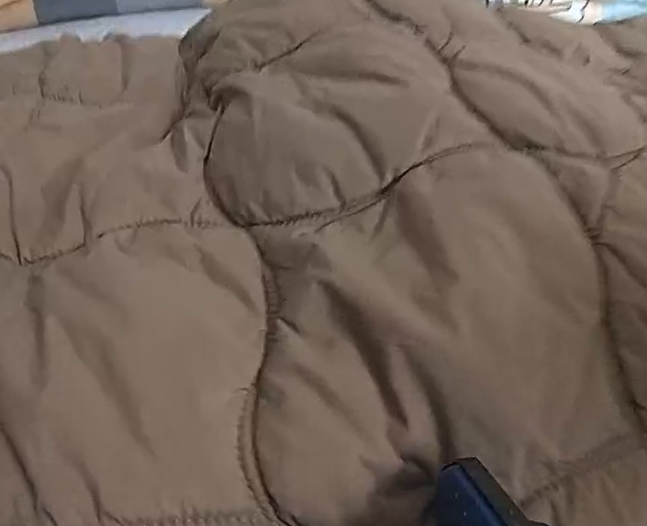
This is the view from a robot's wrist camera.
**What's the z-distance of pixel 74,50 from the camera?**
About 25.3 centimetres

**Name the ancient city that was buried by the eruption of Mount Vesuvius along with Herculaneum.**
Pompeii

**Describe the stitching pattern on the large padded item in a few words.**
Wavy, curving quilted seams

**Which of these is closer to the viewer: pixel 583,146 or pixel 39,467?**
Pixel 39,467

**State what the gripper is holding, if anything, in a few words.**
Nothing that can be seen

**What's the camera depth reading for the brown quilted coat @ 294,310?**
About 13.7 centimetres

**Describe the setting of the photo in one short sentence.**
A padded brown item is spread out over patterned fabric, possibly on a bed.

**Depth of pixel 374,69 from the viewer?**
About 19.6 centimetres

